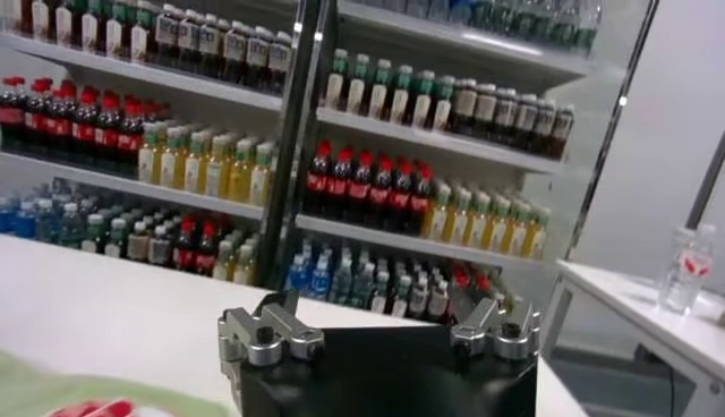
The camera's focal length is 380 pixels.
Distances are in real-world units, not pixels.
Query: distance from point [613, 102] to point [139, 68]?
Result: Estimated: 147 cm.
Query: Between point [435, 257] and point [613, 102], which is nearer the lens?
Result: Closer: point [613, 102]
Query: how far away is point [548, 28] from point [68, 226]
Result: They're about 171 cm apart.
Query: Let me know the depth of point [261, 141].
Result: Depth: 133 cm.
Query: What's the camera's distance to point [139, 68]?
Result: About 115 cm from the camera.
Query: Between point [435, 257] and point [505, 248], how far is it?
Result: The distance is about 31 cm.
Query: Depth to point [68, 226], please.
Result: Depth: 123 cm.
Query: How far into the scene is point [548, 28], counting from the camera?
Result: It's 121 cm away.
